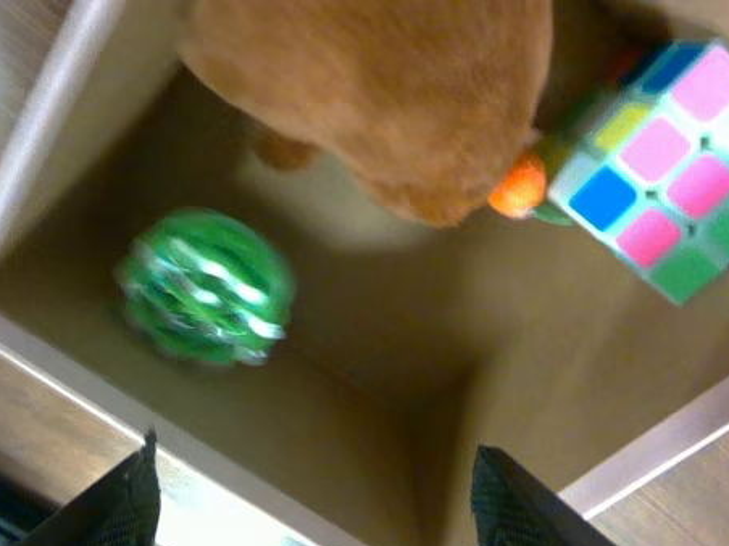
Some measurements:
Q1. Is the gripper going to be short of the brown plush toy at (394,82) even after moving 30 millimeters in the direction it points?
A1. Yes

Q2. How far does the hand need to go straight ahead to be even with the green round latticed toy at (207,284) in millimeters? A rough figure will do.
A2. 102

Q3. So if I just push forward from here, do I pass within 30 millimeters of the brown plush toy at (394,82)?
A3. No

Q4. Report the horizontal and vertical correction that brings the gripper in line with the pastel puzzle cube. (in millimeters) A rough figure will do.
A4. 112 right, then 38 up

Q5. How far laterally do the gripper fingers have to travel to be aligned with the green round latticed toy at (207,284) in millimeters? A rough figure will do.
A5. 35 left

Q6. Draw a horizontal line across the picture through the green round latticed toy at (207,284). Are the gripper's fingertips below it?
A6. Yes

